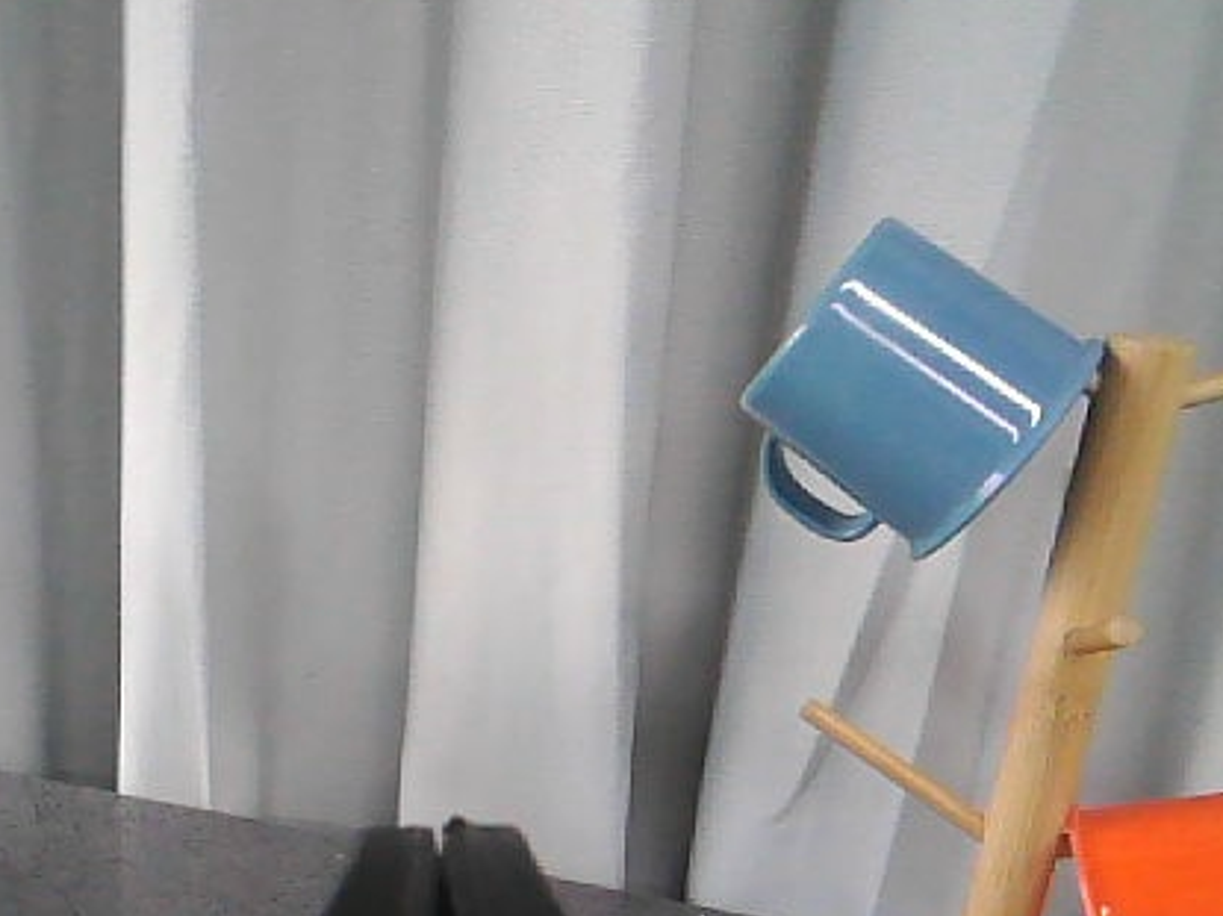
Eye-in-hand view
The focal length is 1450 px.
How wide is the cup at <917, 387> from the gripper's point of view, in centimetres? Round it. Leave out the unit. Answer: 6
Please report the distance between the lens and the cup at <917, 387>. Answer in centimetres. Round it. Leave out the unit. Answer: 37
